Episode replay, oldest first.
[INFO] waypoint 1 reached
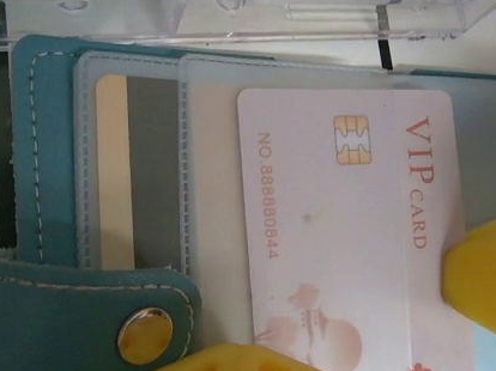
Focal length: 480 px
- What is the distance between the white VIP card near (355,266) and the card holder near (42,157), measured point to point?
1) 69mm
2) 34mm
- 1
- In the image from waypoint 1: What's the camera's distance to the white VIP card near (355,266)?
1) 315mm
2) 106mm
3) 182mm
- 2
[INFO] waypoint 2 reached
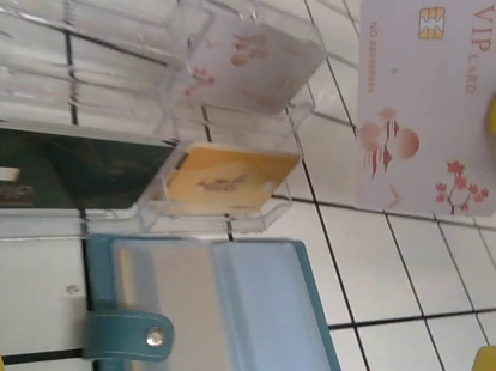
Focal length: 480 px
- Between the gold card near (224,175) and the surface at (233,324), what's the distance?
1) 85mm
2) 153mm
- 1
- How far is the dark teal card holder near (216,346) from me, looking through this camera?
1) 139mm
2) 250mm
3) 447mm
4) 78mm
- 2
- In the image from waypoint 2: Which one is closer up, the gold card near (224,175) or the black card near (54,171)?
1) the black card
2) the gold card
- 1
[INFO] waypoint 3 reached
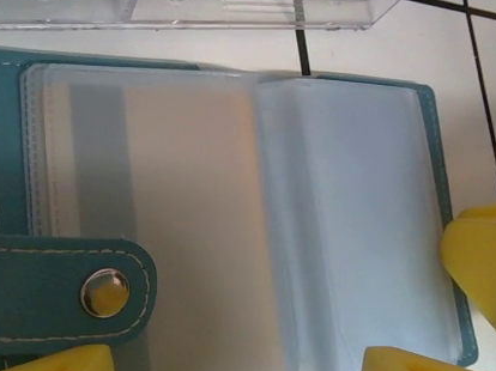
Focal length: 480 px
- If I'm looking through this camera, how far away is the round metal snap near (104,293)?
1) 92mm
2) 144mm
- 1
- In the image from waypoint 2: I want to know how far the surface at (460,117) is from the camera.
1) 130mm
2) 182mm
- 2
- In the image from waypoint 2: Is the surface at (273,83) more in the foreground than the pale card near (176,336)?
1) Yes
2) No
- 2
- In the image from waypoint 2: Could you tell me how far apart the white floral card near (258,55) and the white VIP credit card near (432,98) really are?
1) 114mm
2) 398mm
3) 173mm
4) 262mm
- 1
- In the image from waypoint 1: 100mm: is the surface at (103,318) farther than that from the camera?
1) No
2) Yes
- 1
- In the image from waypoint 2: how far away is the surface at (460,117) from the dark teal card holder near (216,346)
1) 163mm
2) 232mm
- 1
